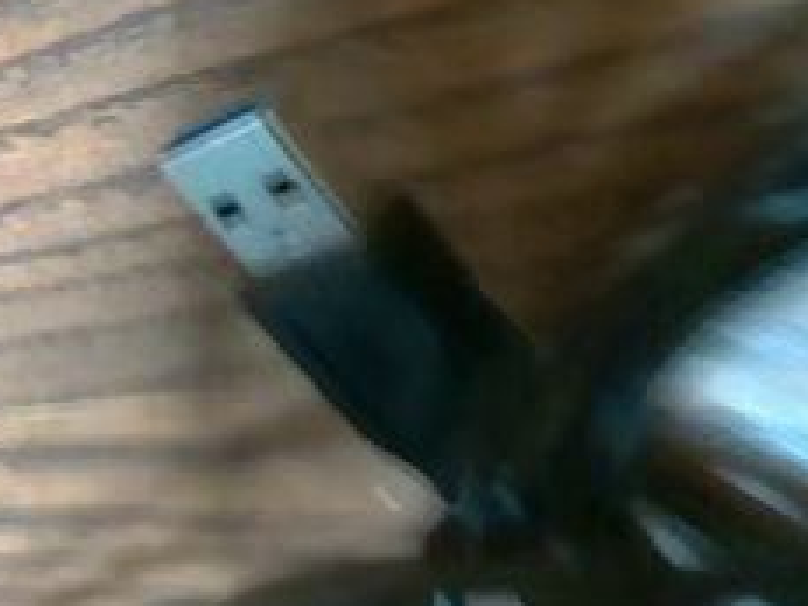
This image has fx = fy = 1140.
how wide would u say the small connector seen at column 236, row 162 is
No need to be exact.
about 2 centimetres
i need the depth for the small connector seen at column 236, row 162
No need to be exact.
about 12 centimetres
